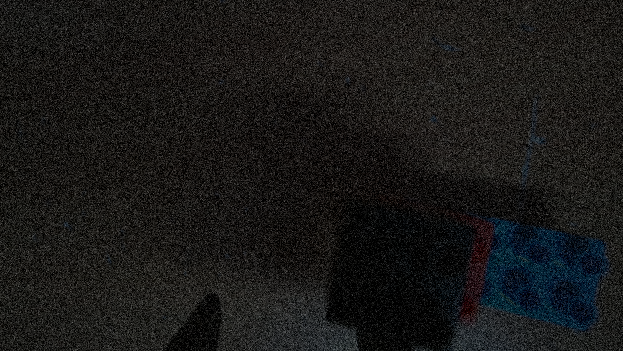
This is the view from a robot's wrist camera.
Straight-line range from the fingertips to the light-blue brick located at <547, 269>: 4 inches.
